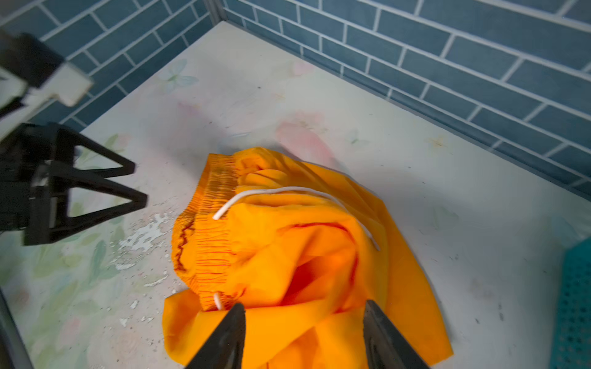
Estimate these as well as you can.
Of point [464, 17] and point [125, 58], which sits deeper in the scene?
[A] point [464, 17]
[B] point [125, 58]
[B] point [125, 58]
Estimate how far from the lens point [347, 160] is.
[A] 2434 millimetres
[B] 721 millimetres
[C] 1324 millimetres
[D] 392 millimetres
[D] 392 millimetres
Give me the range from the camera to point [346, 182].
[A] 174 millimetres
[B] 356 millimetres
[C] 729 millimetres
[B] 356 millimetres
